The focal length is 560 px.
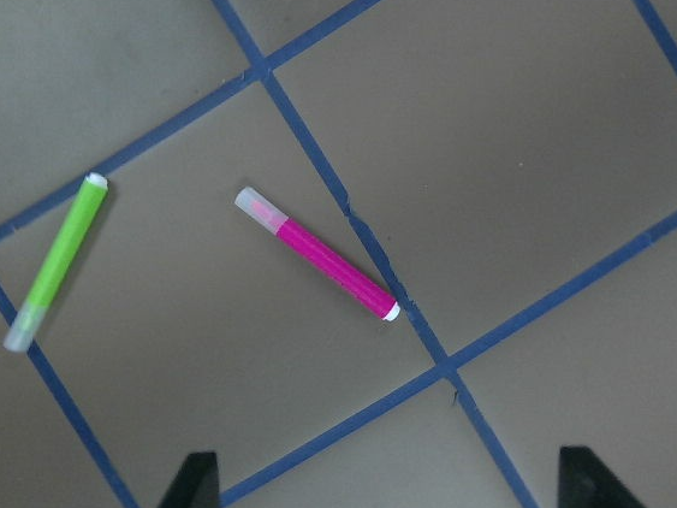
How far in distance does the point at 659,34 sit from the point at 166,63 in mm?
330

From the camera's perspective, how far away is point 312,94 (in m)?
0.379

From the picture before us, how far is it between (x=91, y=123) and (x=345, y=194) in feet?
0.590

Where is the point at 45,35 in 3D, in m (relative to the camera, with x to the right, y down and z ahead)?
(-0.200, -0.149, 0.384)

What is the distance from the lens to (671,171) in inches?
14.66

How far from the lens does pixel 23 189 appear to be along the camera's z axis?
0.386 metres

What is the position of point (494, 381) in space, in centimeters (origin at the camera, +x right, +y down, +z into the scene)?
(10.7, 8.7, 37.9)

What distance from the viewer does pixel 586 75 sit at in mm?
372

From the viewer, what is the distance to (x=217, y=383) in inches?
15.21

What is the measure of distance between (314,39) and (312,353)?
0.212m

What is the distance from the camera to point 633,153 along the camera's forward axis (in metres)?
0.373

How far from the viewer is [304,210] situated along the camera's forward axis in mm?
381

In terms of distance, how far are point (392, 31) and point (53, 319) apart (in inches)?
11.95

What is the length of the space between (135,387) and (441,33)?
0.319 m

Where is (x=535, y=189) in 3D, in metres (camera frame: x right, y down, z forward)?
(0.133, -0.043, 0.375)

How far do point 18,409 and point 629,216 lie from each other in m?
0.440

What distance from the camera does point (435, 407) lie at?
15.00 inches

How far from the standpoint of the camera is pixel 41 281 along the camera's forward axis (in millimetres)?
375
